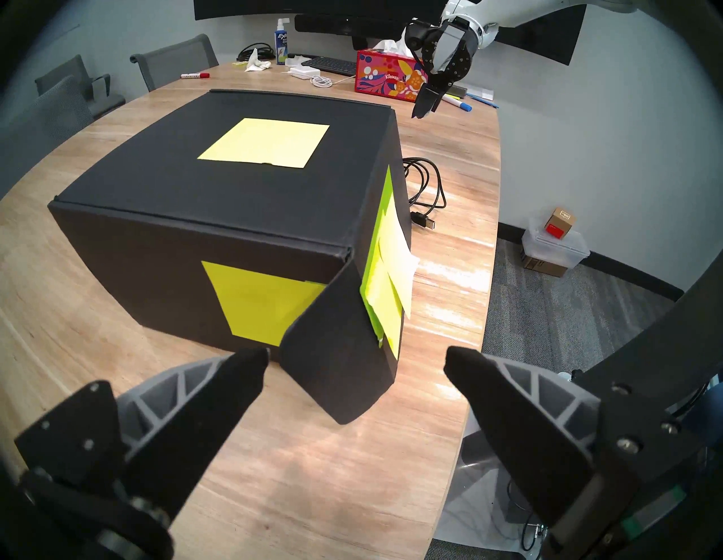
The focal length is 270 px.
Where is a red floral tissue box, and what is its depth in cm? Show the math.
Position in the image: (385, 74)
Opposite edges: (387, 96), (394, 53)
Apparent size = √((394 - 387)² + (96 - 53)²) = 44 px
Actual size ≈ 12.1 cm
Distance from the camera = focal length × actual size / apparent size = 270 × 12.1 / 44 = 74.2 cm
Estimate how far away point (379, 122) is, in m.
0.234
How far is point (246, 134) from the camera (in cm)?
19.9
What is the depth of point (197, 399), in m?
0.071
